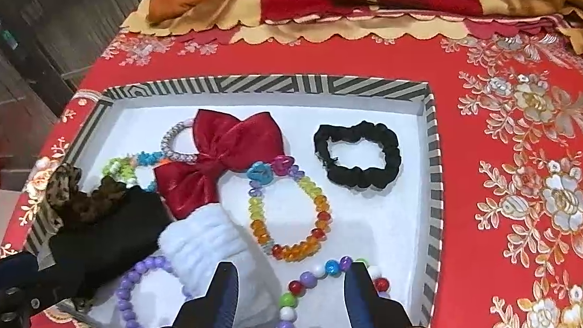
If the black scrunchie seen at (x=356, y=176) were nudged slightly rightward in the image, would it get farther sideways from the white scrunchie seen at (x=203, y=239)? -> Yes
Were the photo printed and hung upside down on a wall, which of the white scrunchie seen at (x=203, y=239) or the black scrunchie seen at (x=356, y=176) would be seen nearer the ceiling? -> The white scrunchie
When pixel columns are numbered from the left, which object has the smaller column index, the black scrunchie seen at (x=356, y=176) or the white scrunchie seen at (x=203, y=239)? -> The white scrunchie
